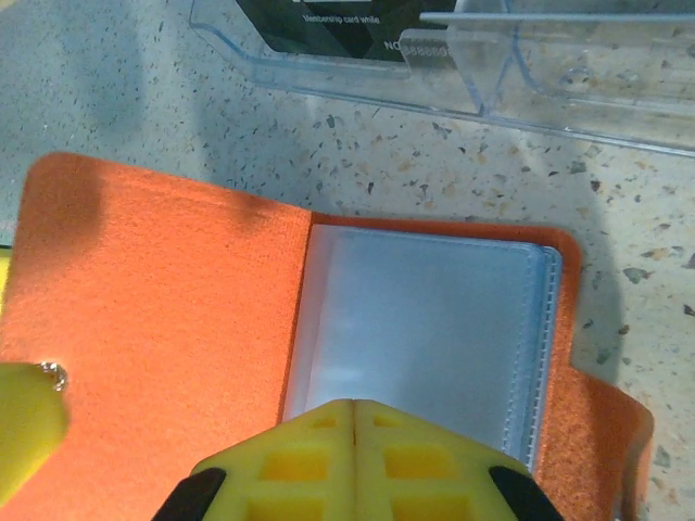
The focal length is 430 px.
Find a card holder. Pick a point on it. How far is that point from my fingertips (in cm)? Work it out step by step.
Where the fingertips would meet: at (355, 422), depth ≈ 9.3 cm
Card holder: at (432, 326), depth ≈ 10.1 cm
Forward = object depth − fingertip depth = 10.1 − 9.3 = 0.8 cm
Right of the fingertips ≈ 1.8 cm
Down from the fingertips ≈ -2.0 cm
Total distance = √(forward² + right² + down²) = √(0.8² + 1.8² + (-2.0)²) = 2.8 cm
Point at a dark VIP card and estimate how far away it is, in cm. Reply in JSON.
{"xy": [349, 29], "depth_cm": 12.2}
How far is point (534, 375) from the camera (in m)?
0.094
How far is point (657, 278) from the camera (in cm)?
8.5
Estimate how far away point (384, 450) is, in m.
0.070
